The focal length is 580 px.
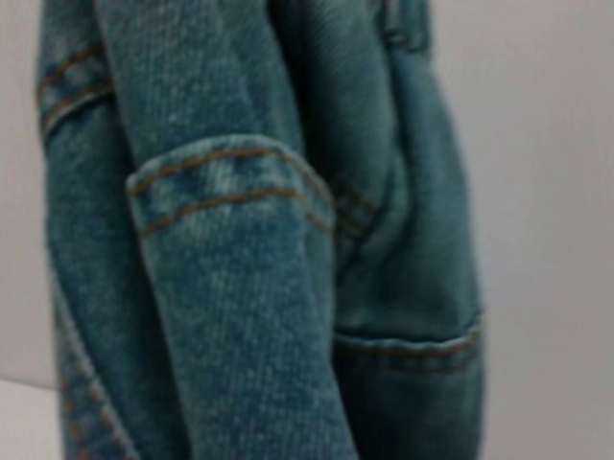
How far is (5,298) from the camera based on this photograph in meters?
0.560

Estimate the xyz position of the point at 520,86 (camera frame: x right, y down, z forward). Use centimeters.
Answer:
(12.3, -8.7, 34.9)

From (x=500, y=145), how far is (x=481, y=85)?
38 millimetres

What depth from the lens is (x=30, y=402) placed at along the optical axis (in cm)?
55.8

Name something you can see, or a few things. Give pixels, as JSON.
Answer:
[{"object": "stitched hem", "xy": [224, 178]}]

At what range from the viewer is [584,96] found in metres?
0.338

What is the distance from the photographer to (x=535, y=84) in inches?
13.62

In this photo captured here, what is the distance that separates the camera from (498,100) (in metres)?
0.353

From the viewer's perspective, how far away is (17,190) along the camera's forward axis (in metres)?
0.521

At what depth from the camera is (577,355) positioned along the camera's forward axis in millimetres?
371

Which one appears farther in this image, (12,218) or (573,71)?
(12,218)

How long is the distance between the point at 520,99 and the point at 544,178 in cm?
5.0

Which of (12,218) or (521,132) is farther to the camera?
(12,218)

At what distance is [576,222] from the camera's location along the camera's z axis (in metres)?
0.351

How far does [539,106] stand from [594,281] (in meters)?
0.111

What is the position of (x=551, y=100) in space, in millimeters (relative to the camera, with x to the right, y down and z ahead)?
(139, -78, 344)
